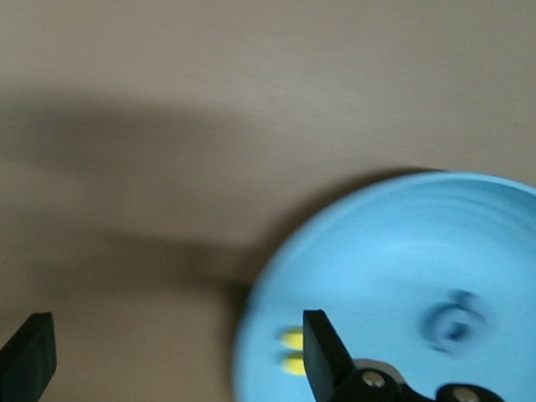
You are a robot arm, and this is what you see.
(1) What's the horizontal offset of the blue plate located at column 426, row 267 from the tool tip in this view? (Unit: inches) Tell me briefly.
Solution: Best guess: 5 in to the right.
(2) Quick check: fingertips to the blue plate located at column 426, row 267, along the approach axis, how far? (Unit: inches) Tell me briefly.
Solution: 2 in in the pointing direction.
